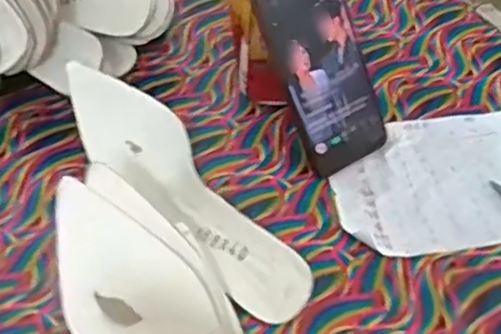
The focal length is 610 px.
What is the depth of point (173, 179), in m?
0.450
